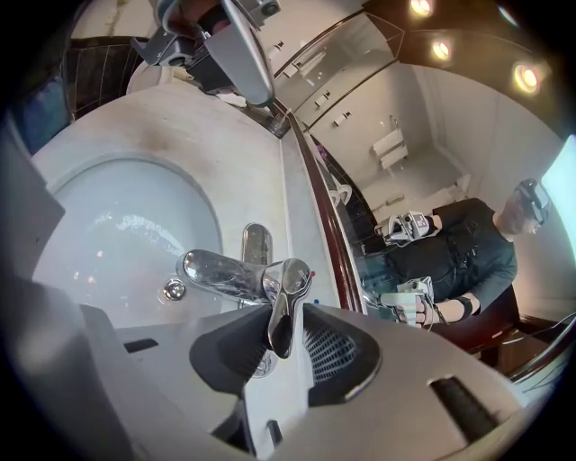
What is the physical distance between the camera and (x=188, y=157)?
231mm

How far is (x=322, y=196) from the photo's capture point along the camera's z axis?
0.300 meters

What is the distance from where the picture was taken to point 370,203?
160.2cm

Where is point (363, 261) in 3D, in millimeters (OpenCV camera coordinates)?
(414, 161, 700)

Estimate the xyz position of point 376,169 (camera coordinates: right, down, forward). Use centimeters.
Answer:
(106.9, -77.0, 141.0)

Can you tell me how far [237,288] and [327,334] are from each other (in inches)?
3.53

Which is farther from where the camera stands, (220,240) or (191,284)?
(220,240)

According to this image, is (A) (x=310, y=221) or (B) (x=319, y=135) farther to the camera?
(B) (x=319, y=135)

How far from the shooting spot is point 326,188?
304mm

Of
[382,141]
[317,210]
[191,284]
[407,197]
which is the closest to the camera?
[191,284]

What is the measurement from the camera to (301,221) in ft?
1.090

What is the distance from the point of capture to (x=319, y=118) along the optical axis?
3.245 ft

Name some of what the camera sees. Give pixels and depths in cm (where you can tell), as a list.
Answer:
- chrome spout (220,275): 11.0 cm
- drain plug (175,290)
- faucet handle (283,301)

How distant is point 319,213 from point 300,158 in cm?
26.6

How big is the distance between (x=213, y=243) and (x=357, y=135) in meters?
1.554

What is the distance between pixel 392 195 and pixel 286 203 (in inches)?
64.70

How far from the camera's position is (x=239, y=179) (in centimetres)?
31.3

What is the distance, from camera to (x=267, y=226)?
1.007ft
